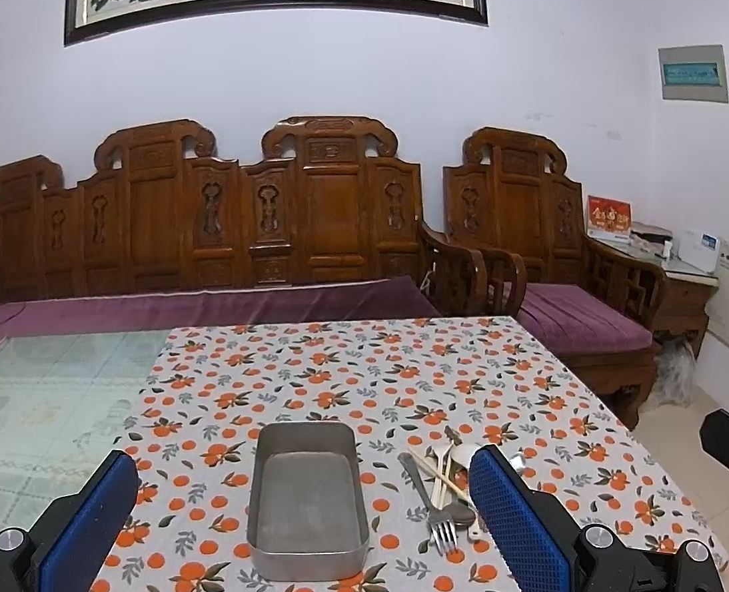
Pixel (575, 287) or the orange-patterned tablecloth seen at (358, 377): which one is farther away from the camera? Answer: pixel (575, 287)
The carved wooden sofa seen at (198, 230) or the empty grey metal tray seen at (308, 507): which one is farther away from the camera? Answer: carved wooden sofa
Pixel (269, 104) or pixel (549, 515): which one is farther away from the camera? Answer: pixel (269, 104)
Pixel (368, 304) or pixel (508, 202): which one is farther away from the camera? Answer: pixel (508, 202)
Tell me how far into the scene pixel (460, 154) sits, measured from the camera. (Unit: metres) Number only. Answer: 1.63
What depth does the camera see pixel (240, 136) at, in metres? Number only. Answer: 1.48
How far is the carved wooden sofa seen at (198, 230) away from pixel (460, 154), in metres? Number only. Answer: 1.11
Using depth, how far is the orange-patterned tablecloth seen at (358, 377) from pixel (549, 515), in metres? Number only. Answer: 0.66
